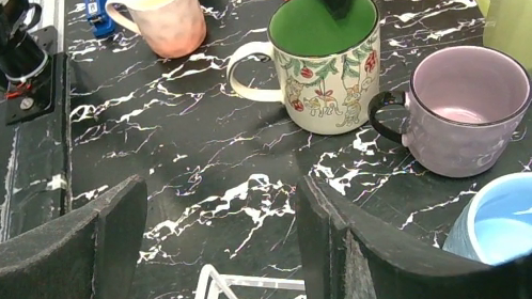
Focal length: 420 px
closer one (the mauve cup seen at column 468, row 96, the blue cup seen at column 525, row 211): blue cup
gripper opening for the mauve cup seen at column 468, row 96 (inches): 3.6
